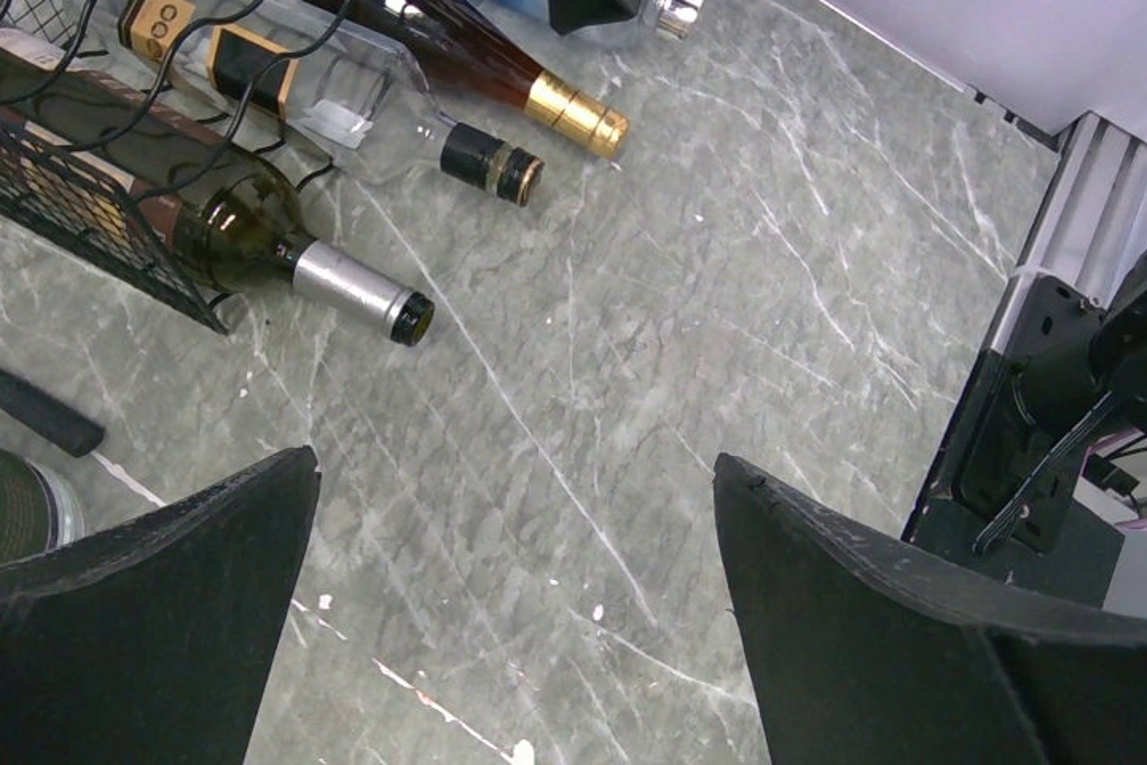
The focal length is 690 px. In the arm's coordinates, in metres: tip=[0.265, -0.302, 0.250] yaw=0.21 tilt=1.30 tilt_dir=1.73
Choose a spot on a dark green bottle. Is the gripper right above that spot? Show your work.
Dark green bottle: pixel (242, 223)
Where the gripper would land: (457, 591)
Gap right in the picture ≈ -0.120 m
Gap up in the picture ≈ 0.163 m
Picture right, in the arm's axes = (cos(yaw), sin(yaw)) = (cos(0.21), sin(0.21)) = (0.978, 0.208)
Picture up, in the arm's axes = (-sin(yaw), cos(yaw)) = (-0.208, 0.978)
Move = gap right · picture right + gap up · picture up = -0.120 · (0.978, 0.208) + 0.163 · (-0.208, 0.978) = (-0.151, 0.134) m
Target = tip + move = (0.265, -0.302) + (-0.151, 0.134) = (0.114, -0.168) m
Distance to move = √((-0.151)² + 0.134²) = 0.202 m
Lined up (within 0.02 m)? 0.202 ≥ 0.02, so no
